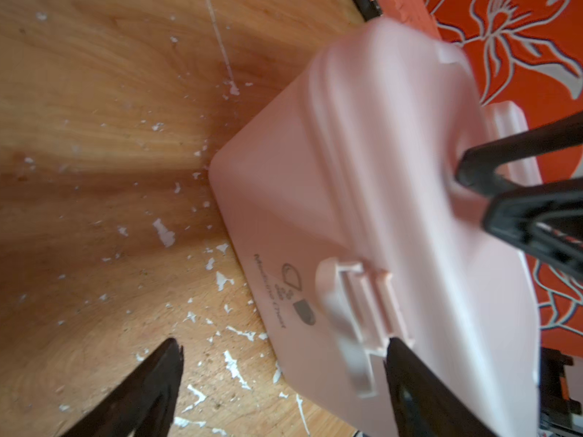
In terms of distance from the camera, by what margin does the surface at (x=547, y=419) exceed the latch located at (x=358, y=322)? Answer in a sentence.
=> The surface at (x=547, y=419) sits 20.6 cm further back.
Can you tell how far the surface at (x=242, y=232) is from the camera? Tell me briefly.
=> 18.0 cm.
How much is the distance from the surface at (x=242, y=232) to the latch located at (x=358, y=322)? Tell me briefly.
=> About 10.0 cm, straight-line.
hey which is further back, the surface at (x=363, y=173) or the surface at (x=530, y=315)
Answer in a sentence.
=> The surface at (x=530, y=315) is the farther one.
In three-dimensional space, how far apart are the surface at (x=6, y=294) and the surface at (x=530, y=315)? Tell me briefly.
=> Straight line: 29.5 cm.
I'd like to know which is nearer the camera: the surface at (x=6, y=294) or the surface at (x=65, y=121). Tell me briefly.
=> The surface at (x=6, y=294), by the look of it.
